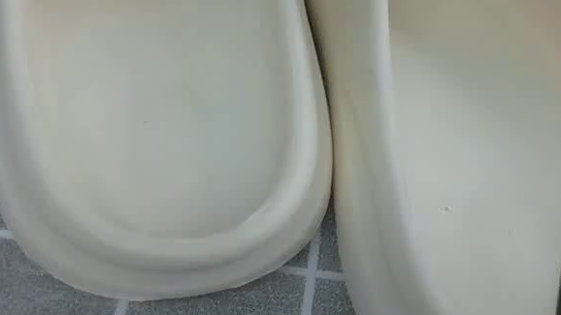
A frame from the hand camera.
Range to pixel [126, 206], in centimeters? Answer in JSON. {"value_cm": 23.3}
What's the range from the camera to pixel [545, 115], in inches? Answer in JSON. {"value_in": 10.8}
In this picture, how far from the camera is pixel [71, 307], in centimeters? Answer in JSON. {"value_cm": 23.7}
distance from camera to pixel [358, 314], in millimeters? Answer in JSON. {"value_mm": 235}
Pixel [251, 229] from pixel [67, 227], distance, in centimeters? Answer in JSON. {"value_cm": 4.4}
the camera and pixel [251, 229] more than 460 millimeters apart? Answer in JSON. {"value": false}
